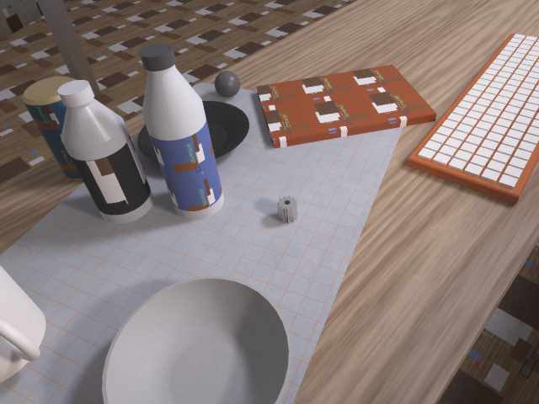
Is the book at pixel <340, 105> nearer than 100 cm to the camera or not? (yes/no) yes
How far do you reckon the ball at pixel <227, 83> is from the bottle at pixel <179, 135>? Roughly is fine. 28 cm
Compared with the bottle at pixel <179, 135>, is the ball at pixel <227, 83> closer to the camera? (yes/no) no
What's the range from the camera to the surface at <498, 53>? Roughly is fine. 68 cm
Please tell me the depth of the surface at <214, 220> as seen from the camera. Roughly is fine. 47 cm
Give the depth of the surface at <212, 327> relative to the camera. Roughly is fine. 37 cm
